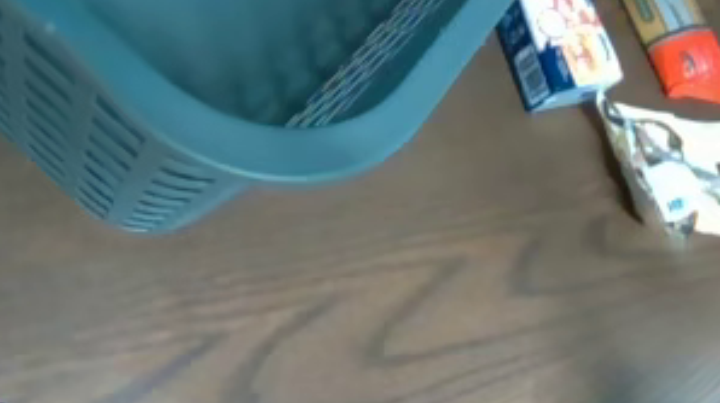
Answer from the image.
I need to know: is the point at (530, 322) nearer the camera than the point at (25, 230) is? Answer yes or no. No
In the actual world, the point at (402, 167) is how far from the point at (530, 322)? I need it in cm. 15.4 centimeters
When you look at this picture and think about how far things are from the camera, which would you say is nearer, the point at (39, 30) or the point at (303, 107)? The point at (39, 30)
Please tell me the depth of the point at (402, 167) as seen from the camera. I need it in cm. 59.8 centimeters
